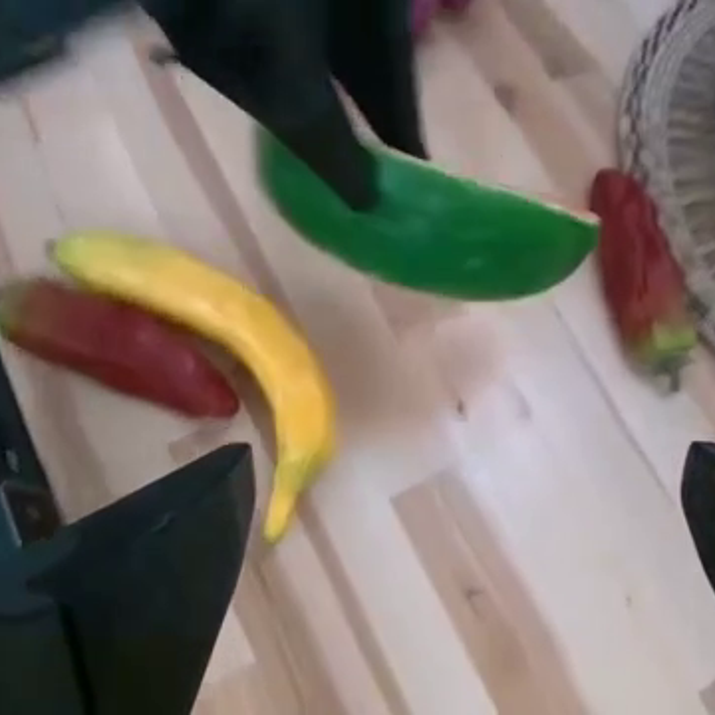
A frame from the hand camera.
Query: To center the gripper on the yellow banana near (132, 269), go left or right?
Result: left
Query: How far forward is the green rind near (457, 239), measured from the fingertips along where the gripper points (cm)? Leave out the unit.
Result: 13.9
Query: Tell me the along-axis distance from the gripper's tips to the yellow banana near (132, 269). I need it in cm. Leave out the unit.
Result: 21.3
